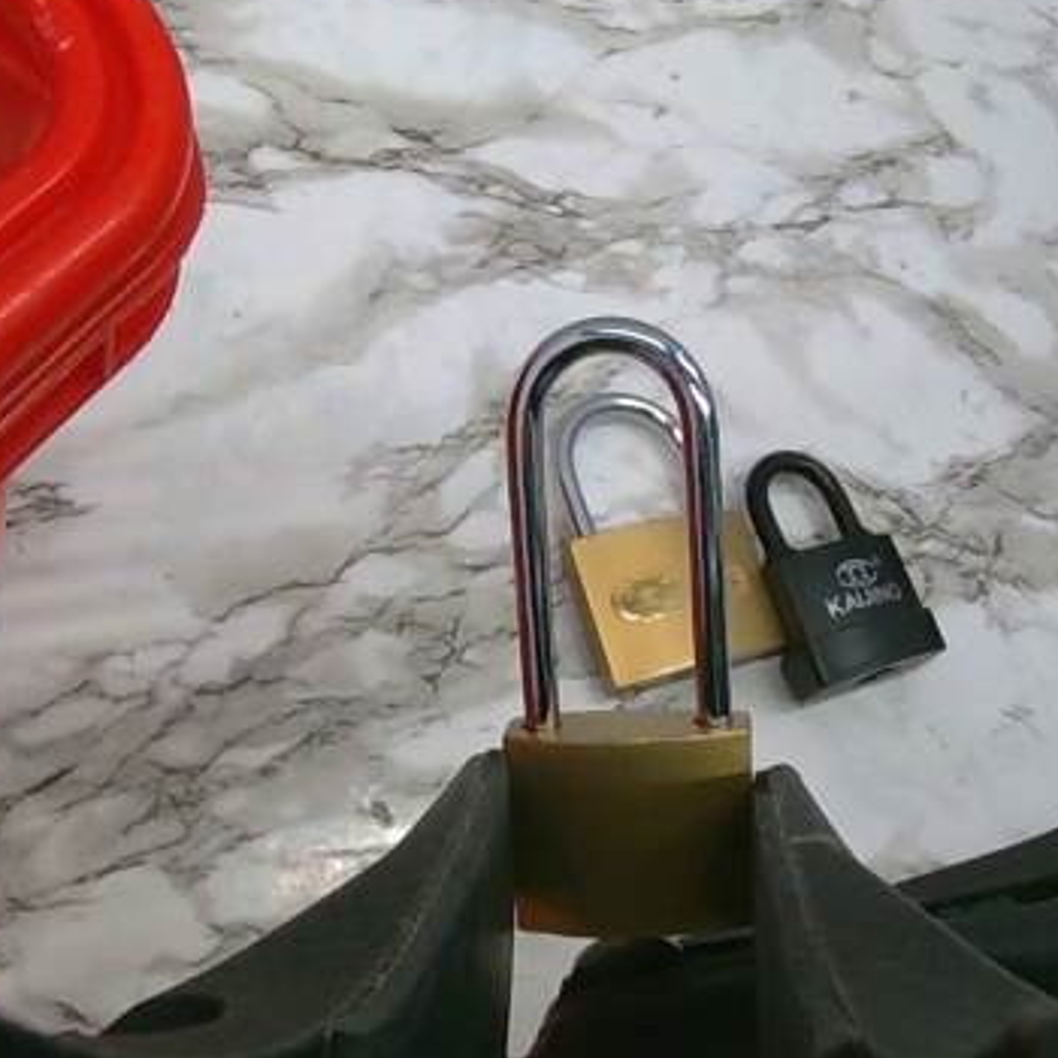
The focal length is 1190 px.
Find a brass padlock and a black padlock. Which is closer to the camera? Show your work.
Brass padlock: pixel (627, 799), depth ≈ 13.9 cm
Black padlock: pixel (853, 618), depth ≈ 39.9 cm
Depths: 13.9 < 39.9
Answer: brass padlock
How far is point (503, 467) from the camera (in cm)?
38.8
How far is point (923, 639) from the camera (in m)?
0.408
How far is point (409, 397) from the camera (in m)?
0.381
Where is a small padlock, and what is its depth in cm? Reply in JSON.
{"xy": [633, 569], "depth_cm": 38.0}
